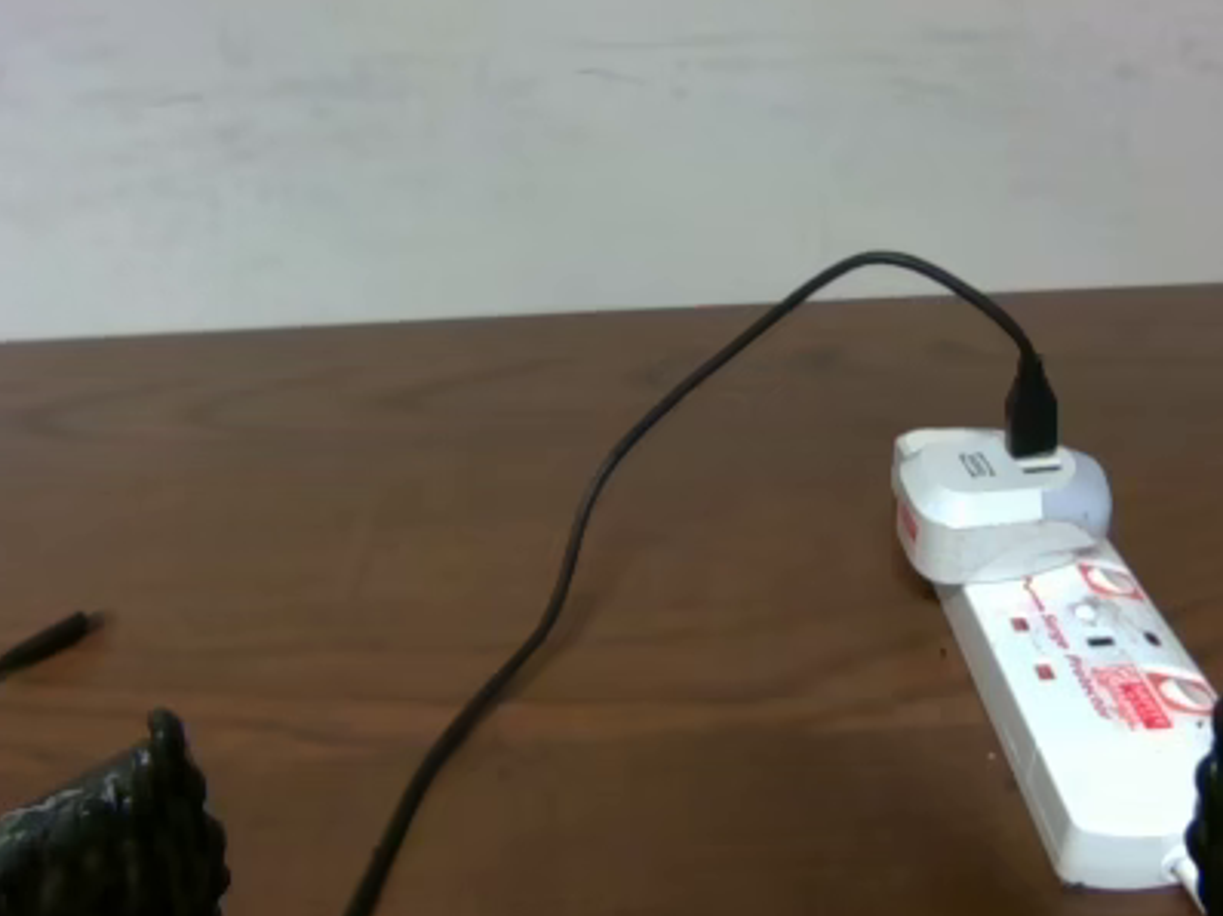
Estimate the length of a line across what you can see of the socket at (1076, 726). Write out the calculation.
Physical span ≈ 6.4 cm
Edge pixels: (1006, 757), (1197, 674)
Apparent span = √((1197 − 1006)² + (757 − 674)²) = 208 px
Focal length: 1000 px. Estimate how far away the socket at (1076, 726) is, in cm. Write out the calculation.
Distance = focal length × physical span ÷ apparent span = 1000 × 6.4 ÷ 208 = 30.8 cm
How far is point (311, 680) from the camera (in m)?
0.35
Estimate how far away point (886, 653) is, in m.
0.35
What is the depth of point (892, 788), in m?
0.30
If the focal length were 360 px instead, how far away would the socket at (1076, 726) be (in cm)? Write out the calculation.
Distance = focal length × physical span ÷ apparent span = 360 × 6.4 ÷ 208 = 11.1 cm
